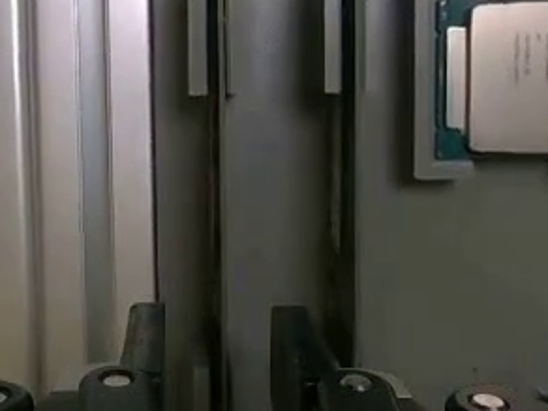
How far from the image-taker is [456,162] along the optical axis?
0.223m

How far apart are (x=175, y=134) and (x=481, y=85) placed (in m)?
0.089

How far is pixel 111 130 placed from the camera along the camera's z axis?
225 millimetres

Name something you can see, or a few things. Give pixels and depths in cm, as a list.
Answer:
- silver processor chip (528, 79): 21.8 cm
- ram (214, 209): 22.4 cm
- tray (456, 280): 24.0 cm

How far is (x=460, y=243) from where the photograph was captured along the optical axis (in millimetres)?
239

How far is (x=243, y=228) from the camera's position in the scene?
0.749ft

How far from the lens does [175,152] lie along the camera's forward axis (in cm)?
22.5

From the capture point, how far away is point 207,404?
8.83 inches

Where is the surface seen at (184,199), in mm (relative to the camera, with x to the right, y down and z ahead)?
(-28, -2, 228)

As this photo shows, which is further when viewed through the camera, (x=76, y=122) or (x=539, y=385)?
(x=539, y=385)

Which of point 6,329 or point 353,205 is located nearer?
point 353,205

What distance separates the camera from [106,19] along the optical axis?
22.0 cm

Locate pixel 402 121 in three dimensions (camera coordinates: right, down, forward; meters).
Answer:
(0.038, -0.026, 0.229)

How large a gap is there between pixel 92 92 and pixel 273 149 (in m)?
0.059

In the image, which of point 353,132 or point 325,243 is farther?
point 325,243

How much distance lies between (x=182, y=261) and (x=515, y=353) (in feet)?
0.349

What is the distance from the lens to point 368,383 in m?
0.117

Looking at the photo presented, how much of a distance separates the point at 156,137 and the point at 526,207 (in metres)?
0.114
